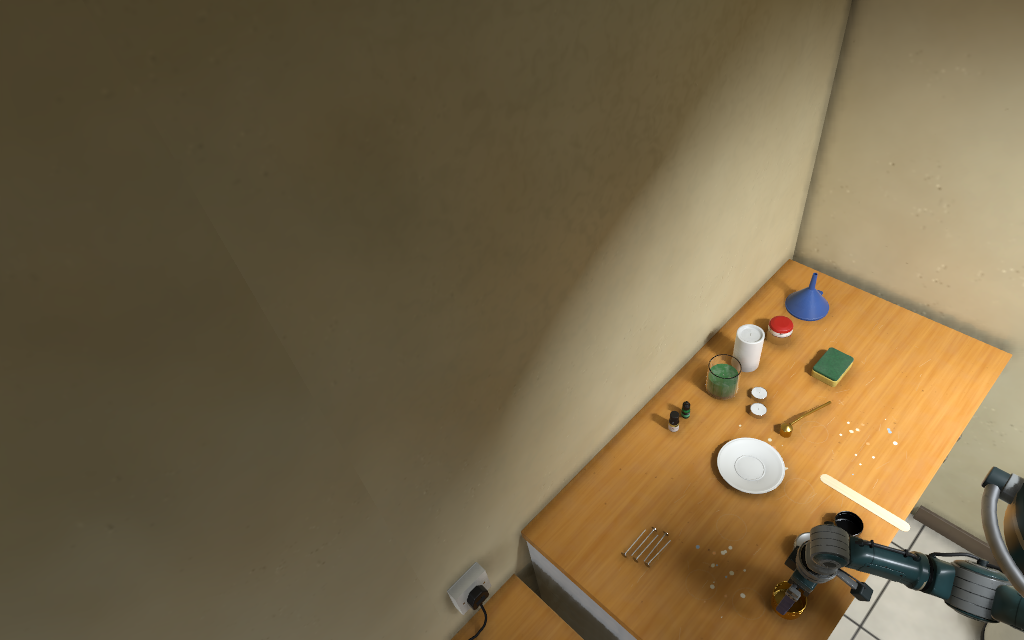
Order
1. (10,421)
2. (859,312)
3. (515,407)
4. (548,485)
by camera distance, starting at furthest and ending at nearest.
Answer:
(859,312) → (548,485) → (515,407) → (10,421)

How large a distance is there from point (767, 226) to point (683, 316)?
1.225 feet

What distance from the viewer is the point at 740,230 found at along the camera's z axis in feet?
5.39

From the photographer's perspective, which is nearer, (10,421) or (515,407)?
(10,421)

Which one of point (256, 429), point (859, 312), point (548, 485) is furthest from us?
point (859, 312)

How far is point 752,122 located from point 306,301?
1.06 metres

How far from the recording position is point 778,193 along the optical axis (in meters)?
1.71

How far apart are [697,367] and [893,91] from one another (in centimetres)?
80.1

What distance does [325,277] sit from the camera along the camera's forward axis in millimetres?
792

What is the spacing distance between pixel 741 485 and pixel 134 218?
1.34 metres

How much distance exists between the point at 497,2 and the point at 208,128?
372 millimetres

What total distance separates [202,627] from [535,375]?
662 millimetres

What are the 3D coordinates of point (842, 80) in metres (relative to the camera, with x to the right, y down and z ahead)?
(0.802, -0.581, 1.611)

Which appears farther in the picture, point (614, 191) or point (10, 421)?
point (614, 191)

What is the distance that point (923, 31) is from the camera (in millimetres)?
1423

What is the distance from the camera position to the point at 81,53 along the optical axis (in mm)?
519

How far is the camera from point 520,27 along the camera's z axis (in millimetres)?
829

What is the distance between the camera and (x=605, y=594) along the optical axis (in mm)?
1406

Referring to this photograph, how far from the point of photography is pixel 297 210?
72.2 cm

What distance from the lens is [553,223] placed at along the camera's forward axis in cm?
107.0

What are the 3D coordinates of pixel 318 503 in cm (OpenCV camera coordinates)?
(-28.4, 26.9, 97.4)

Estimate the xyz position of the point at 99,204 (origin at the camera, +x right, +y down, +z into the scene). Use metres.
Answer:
(-0.360, -0.101, 0.579)

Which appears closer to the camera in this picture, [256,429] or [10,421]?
[10,421]
